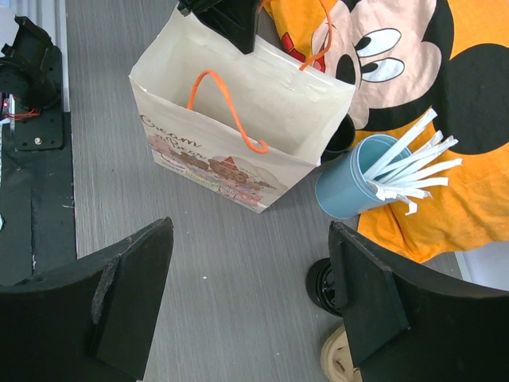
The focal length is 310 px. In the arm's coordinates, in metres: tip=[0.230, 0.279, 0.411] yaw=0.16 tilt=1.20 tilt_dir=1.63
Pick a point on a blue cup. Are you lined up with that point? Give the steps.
Blue cup: at (343, 191)
Where the gripper would land if it went straight down: (195, 272)
Offset right in the picture ≈ 0.225 m
Offset up in the picture ≈ 0.127 m
Picture right, in the arm's axes = (cos(yaw), sin(yaw)) = (cos(0.16), sin(0.16)) = (0.987, 0.159)
Picture up, in the arm's axes = (-sin(yaw), cos(yaw)) = (-0.159, 0.987)
Move = offset right · picture right + offset up · picture up = 0.225 · (0.987, 0.159) + 0.127 · (-0.159, 0.987) = (0.202, 0.161) m
Target = tip + move = (0.230, 0.279) + (0.202, 0.161) = (0.432, 0.440) m
Distance to move = √(0.202² + 0.161²) = 0.258 m
Lined up (within 0.02 m)? 0.258 ≥ 0.02, so no
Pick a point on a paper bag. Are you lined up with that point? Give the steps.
Paper bag: at (292, 109)
Where the gripper would land if it went straight down: (195, 272)
Offset right in the picture ≈ 0.094 m
Offset up in the picture ≈ 0.188 m
Picture right, in the arm's axes = (cos(yaw), sin(yaw)) = (cos(0.16), sin(0.16)) = (0.987, 0.159)
Picture up, in the arm's axes = (-sin(yaw), cos(yaw)) = (-0.159, 0.987)
Move = offset right · picture right + offset up · picture up = 0.094 · (0.987, 0.159) + 0.188 · (-0.159, 0.987) = (0.063, 0.201) m
Target = tip + move = (0.230, 0.279) + (0.063, 0.201) = (0.293, 0.480) m
Distance to move = √(0.063² + 0.201²) = 0.211 m
Lined up (within 0.02 m)? 0.211 ≥ 0.02, so no
